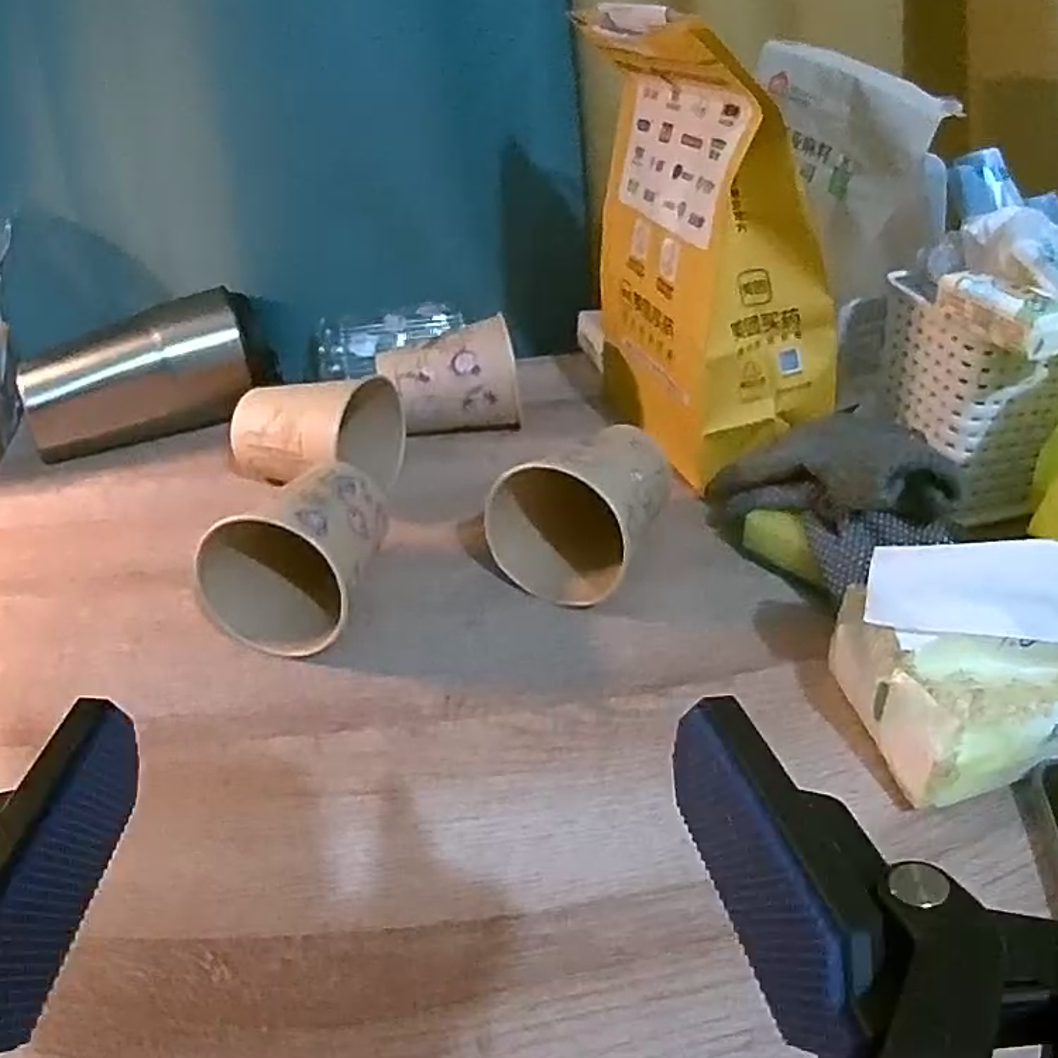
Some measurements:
Estimate the width of the steel tumbler: is it below 170 mm?
(a) Yes
(b) No
a
To end up at the steel tumbler, should the orange bag at (707, 285) be nudged left or right?
(a) right
(b) left
b
